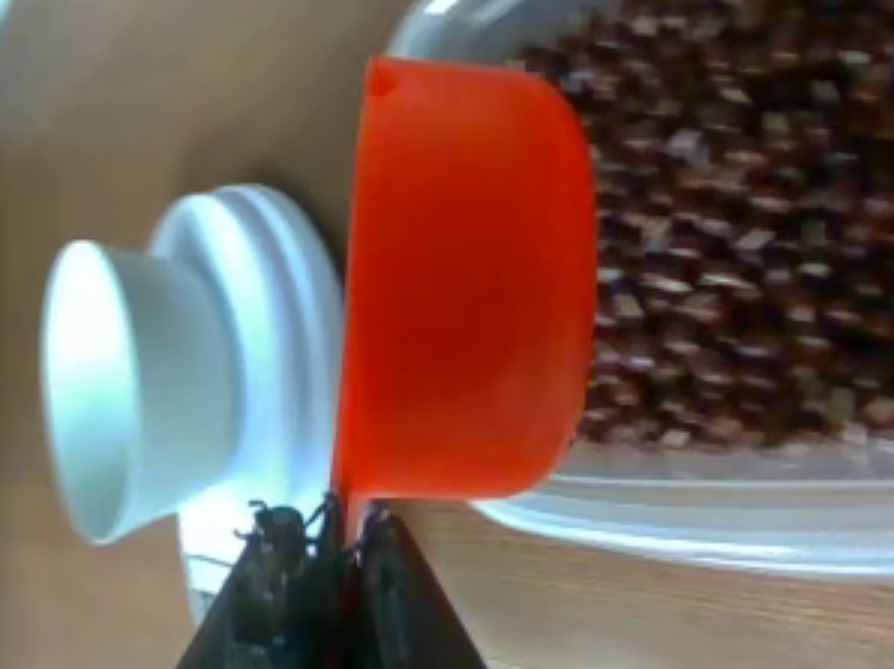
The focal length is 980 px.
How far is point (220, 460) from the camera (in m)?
0.369
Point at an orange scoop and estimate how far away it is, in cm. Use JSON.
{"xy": [472, 208], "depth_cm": 10.0}
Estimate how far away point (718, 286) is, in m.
0.179
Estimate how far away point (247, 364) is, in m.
0.368
